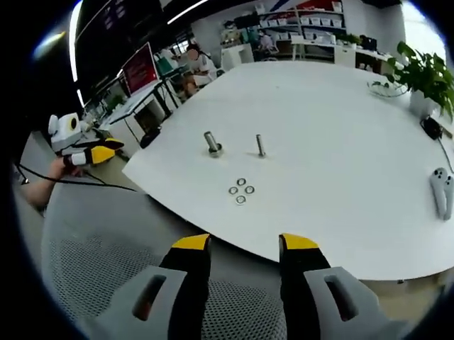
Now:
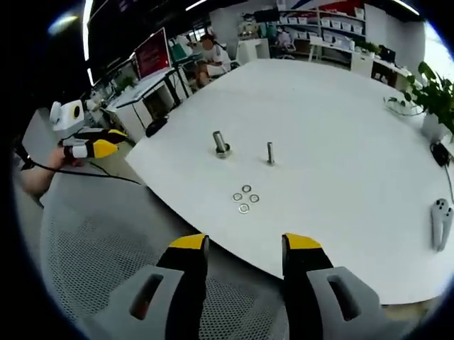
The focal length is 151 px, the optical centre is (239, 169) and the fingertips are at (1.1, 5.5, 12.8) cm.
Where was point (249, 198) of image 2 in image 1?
[244, 190]
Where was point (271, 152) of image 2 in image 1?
[261, 144]
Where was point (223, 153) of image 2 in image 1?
[216, 152]
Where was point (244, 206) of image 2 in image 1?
[240, 198]
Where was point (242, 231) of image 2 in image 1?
[241, 223]
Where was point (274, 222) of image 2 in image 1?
[271, 211]
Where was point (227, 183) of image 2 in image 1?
[221, 180]
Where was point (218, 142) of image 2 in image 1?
[209, 142]
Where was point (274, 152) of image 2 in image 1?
[264, 145]
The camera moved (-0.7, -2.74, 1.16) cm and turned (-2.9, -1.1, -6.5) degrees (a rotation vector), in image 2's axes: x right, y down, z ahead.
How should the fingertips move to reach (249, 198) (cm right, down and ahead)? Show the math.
In image 1: (244, 190)
Lens distortion: small
Corrected for the turn = (244, 190) rotated by (2.9, 1.1, 6.5) degrees = (245, 183)
Parallax in y = 183 - 198 = -15 px
Pixels from centre = 183 - 169 = 14 px
Depth = (focal length * move down - pixels from centre * move ahead) / parallax = (151 * (-2.74) - 14 * 1.16) / (-15) = (-413.74 - 16.24) / (-15) = -429.98 / (-15) = 28.7 cm
Right of the camera: about 2.0 cm
Down from the camera: about 5.7 cm
Offset = (right, down, depth) - fingertips = (2.0, 5.7, 28.7) - (1.1, 5.5, 12.8) = (0.9, 0.2, 15.9) cm
If I closed now, would that point be between the fingertips? no
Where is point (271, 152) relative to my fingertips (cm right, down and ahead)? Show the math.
In image 1: (261, 144)
Lens distortion: small
Corrected for the turn = (261, 144) rotated by (2.9, 1.1, 6.5) degrees = (267, 139)
Parallax in y = 139 - 152 = -13 px
Pixels from centre = 139 - 169 = -30 px
Depth = (focal length * move down - pixels from centre * move ahead) / parallax = (151 * (-2.74) - (-30) * 1.16) / (-13) = (-413.74 - (-34.8)) / (-13) = -378.94 / (-13) = 29.1 cm
Right of the camera: about 6.4 cm
Down from the camera: about -3.3 cm
Offset = (right, down, depth) - fingertips = (6.4, -3.3, 29.1) - (1.1, 5.5, 12.8) = (5.3, -8.8, 16.3) cm
If I closed now, would that point be between the fingertips? no
